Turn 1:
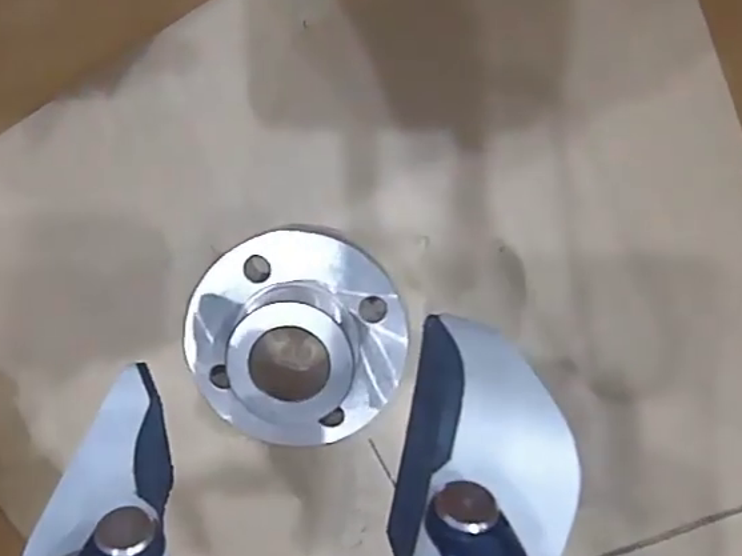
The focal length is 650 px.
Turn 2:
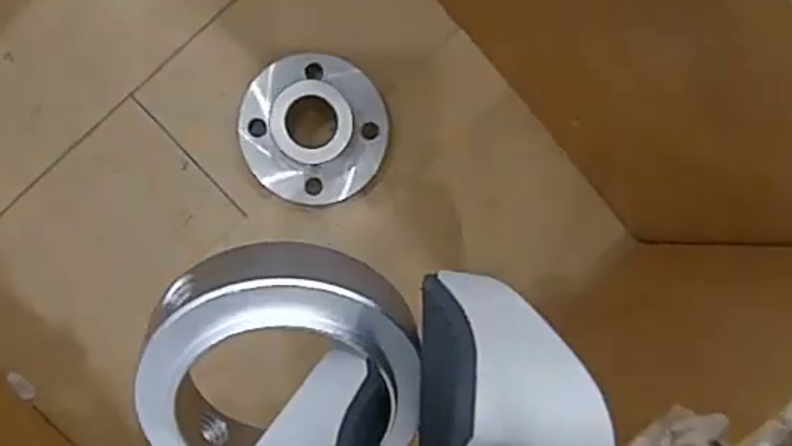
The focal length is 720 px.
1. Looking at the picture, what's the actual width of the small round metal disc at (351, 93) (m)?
0.057 m
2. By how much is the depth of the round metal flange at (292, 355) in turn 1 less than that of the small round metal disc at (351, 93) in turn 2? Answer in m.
0.109 m
